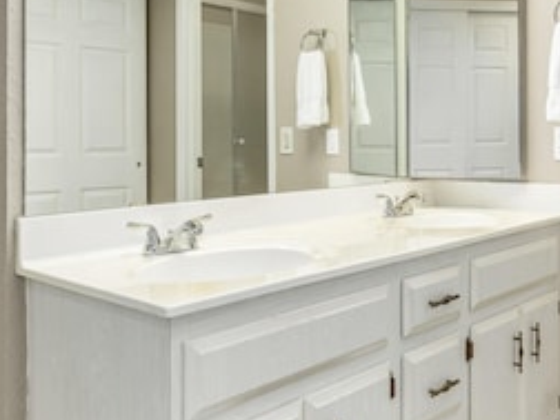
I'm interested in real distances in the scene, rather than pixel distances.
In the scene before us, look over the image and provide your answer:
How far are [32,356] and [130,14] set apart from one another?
2.91 ft

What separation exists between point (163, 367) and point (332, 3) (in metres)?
1.54

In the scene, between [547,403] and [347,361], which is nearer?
[347,361]

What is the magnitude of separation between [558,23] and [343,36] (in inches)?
30.6

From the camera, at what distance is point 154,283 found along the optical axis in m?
1.40

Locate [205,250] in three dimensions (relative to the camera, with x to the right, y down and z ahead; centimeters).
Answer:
(-18, 10, 182)

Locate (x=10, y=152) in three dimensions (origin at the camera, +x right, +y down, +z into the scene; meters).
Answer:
(-0.58, -0.13, 1.57)

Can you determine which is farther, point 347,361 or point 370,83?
point 370,83

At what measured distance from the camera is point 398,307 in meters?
1.66

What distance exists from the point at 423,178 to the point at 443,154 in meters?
0.13

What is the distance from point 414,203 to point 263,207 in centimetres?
69

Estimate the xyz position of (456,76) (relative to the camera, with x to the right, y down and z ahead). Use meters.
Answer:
(0.69, -0.52, 2.53)

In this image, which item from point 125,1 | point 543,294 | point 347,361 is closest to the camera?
point 347,361

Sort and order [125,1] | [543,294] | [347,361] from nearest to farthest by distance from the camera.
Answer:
[347,361]
[125,1]
[543,294]

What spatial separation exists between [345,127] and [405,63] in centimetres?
41

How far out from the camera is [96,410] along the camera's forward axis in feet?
4.63

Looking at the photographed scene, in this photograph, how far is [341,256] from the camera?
5.23 feet

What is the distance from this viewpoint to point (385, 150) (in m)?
2.56

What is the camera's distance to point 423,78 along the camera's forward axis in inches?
102

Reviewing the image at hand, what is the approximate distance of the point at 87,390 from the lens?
1432mm

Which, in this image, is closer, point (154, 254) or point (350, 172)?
point (154, 254)

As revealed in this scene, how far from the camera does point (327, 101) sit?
2.35m

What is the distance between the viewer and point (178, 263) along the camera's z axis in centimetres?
170
